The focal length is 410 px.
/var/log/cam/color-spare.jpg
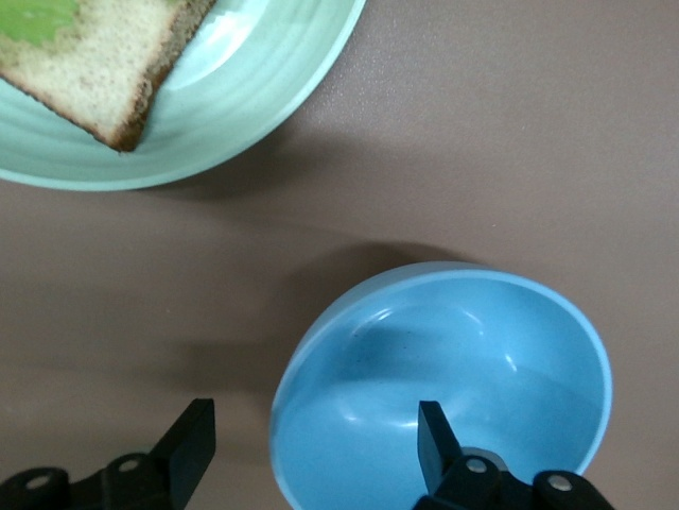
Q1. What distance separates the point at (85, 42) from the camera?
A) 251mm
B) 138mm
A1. B

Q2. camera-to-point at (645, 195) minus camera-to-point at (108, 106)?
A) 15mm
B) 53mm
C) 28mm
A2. B

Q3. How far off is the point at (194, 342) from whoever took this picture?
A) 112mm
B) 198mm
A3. B

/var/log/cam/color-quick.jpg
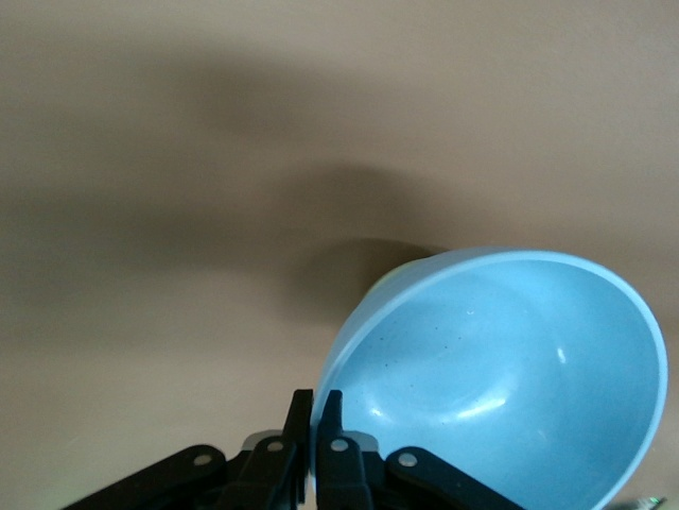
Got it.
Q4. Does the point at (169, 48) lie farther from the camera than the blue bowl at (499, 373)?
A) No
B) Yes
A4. B

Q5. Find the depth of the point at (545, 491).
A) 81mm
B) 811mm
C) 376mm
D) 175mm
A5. D

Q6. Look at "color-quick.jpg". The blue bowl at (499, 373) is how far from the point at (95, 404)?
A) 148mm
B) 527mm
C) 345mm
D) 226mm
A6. C

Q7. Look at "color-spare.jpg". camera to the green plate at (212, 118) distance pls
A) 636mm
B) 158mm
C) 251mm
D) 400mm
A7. B

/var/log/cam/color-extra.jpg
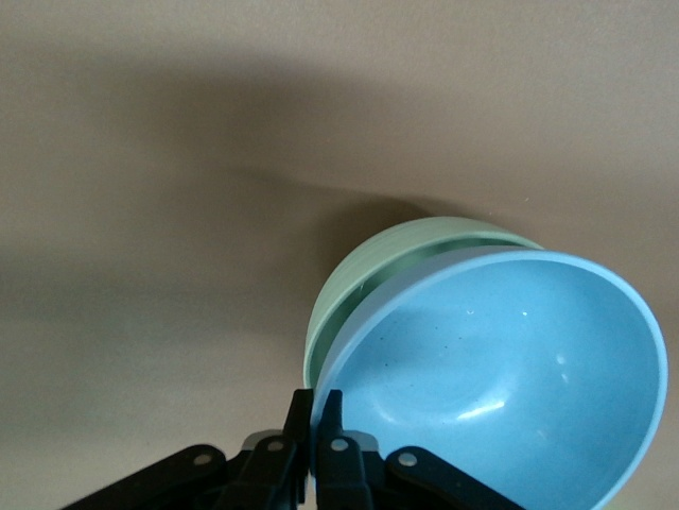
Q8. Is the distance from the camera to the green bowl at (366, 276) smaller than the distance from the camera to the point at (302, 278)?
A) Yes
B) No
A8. A

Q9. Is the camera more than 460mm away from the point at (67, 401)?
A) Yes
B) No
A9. B

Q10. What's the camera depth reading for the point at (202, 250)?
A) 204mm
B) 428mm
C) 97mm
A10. A

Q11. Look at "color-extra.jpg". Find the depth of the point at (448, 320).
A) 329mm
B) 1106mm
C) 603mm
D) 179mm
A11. D

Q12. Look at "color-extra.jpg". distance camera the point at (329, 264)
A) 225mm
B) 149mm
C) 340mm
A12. A

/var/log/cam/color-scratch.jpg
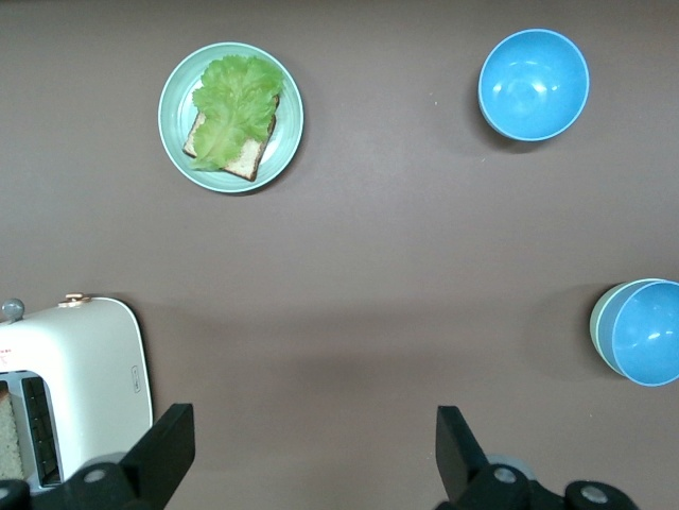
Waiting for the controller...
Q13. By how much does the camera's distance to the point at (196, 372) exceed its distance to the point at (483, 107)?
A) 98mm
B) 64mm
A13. A

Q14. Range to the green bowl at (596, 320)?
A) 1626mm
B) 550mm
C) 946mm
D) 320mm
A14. B

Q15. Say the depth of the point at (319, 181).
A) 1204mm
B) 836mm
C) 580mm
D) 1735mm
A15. C

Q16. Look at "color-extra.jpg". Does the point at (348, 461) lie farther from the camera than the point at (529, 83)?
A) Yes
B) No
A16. B

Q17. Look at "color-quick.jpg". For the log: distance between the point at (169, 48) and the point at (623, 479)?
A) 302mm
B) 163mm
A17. A

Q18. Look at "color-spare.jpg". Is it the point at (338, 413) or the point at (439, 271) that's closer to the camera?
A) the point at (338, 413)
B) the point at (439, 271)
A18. B

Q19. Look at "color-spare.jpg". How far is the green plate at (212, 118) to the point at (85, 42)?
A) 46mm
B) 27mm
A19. A

